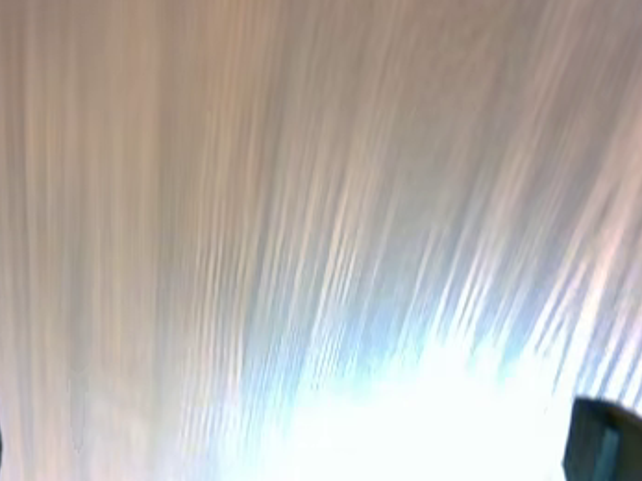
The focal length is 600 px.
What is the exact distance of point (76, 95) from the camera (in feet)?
0.879

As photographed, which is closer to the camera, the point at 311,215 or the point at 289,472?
the point at 311,215

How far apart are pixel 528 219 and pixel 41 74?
0.742ft

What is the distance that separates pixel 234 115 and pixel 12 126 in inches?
5.55

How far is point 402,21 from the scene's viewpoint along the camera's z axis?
19.0cm

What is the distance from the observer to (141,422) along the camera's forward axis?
0.318m

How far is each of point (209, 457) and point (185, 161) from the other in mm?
149

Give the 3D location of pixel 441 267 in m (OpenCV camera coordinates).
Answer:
(0.041, 0.009, 0.210)

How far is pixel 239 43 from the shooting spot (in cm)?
22.0

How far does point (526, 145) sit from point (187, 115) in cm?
13.2

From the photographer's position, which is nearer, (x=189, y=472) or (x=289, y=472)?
(x=289, y=472)

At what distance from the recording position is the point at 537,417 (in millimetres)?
211

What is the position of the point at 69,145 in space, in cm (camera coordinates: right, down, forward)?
(-12.1, -4.6, 28.0)

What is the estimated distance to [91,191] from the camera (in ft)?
0.928

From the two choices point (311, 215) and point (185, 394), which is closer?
point (311, 215)

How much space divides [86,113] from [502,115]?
0.609ft

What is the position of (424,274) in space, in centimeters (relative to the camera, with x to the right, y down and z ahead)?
(3.6, 1.2, 21.4)

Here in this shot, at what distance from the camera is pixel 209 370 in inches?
11.08

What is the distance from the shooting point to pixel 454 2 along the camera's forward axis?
18.1cm

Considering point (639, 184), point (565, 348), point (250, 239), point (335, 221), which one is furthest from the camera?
point (250, 239)

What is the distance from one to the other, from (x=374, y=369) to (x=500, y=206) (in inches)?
3.26

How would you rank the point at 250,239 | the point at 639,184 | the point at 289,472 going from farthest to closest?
1. the point at 289,472
2. the point at 250,239
3. the point at 639,184

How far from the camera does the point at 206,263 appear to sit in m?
0.261
